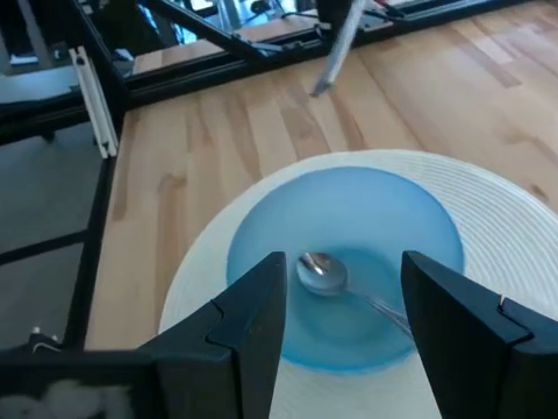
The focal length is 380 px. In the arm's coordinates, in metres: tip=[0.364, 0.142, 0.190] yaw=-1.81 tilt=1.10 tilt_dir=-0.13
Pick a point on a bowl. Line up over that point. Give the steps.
Bowl: at (348, 234)
Going straight down, the gripper lands: below the image
Gap right in the image: about -0.021 m
Gap up in the image: about 0.155 m
Image right, in the arm's axes = (cos(yaw), sin(yaw)) = (cos(-1.81), sin(-1.81)) = (-0.237, -0.972)
Image up, in the arm's axes = (-sin(yaw), cos(yaw)) = (0.972, -0.237)
Move = gap right * image right + gap up * image up = -0.021 * (-0.237, -0.972) + 0.155 * (0.972, -0.237) = (0.156, -0.016) m
Target = tip + move = (0.364, 0.142) + (0.156, -0.016) = (0.520, 0.126) m
Length of the move = sqrt(0.156^2 + (-0.016)^2) = 0.157 m
Lined up before moving (within 0.02 m)? 0.157 >= 0.02, so no
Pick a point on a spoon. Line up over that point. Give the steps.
Spoon: at (321, 270)
Going straight down, the gripper lands: below the image
Gap right in the image: about -0.047 m
Gap up in the image: about 0.119 m
Image right, in the arm's axes = (cos(yaw), sin(yaw)) = (cos(-1.81), sin(-1.81)) = (-0.237, -0.972)
Image up, in the arm's axes = (-sin(yaw), cos(yaw)) = (0.972, -0.237)
Move = gap right * image right + gap up * image up = -0.047 * (-0.237, -0.972) + 0.119 * (0.972, -0.237) = (0.127, 0.017) m
Target = tip + move = (0.364, 0.142) + (0.127, 0.017) = (0.491, 0.159) m
Length of the move = sqrt(0.127^2 + 0.017^2) = 0.128 m
Lined up before moving (within 0.02 m)? 0.128 >= 0.02, so no
